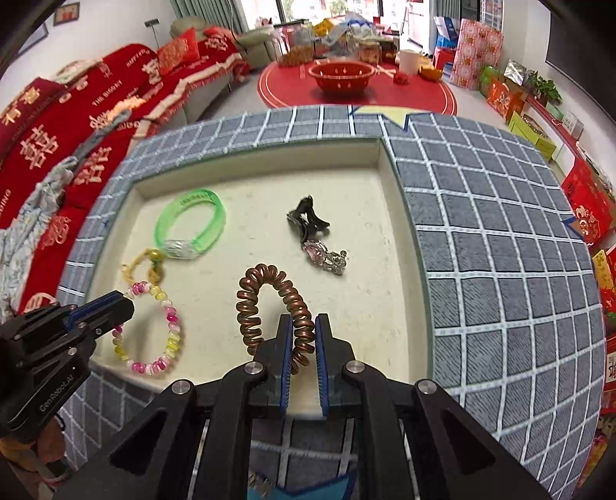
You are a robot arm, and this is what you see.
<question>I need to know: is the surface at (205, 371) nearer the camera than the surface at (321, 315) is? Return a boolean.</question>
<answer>false</answer>
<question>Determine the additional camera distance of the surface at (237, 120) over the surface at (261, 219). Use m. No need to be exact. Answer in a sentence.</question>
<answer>Subtracting the depth of the surface at (261, 219) from that of the surface at (237, 120) gives 0.10 m.</answer>
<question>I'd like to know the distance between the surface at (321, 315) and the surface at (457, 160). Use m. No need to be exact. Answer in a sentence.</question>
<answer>The surface at (321, 315) and the surface at (457, 160) are 0.24 m apart.</answer>
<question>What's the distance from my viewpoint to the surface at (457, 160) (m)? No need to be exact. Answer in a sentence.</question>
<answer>The scene depth at the surface at (457, 160) is 0.21 m.</answer>
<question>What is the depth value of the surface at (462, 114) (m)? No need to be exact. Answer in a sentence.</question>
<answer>Relative to the camera, the surface at (462, 114) sits at a depth of 1.12 m.</answer>
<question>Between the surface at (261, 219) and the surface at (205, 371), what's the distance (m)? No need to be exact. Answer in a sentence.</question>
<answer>The distance from the surface at (261, 219) to the surface at (205, 371) is 0.13 m.</answer>
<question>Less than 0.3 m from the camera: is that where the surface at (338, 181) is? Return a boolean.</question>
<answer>true</answer>
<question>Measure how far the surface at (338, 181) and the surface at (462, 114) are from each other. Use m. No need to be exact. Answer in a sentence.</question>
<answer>The straight-line distance between the surface at (338, 181) and the surface at (462, 114) is 1.70 m.</answer>
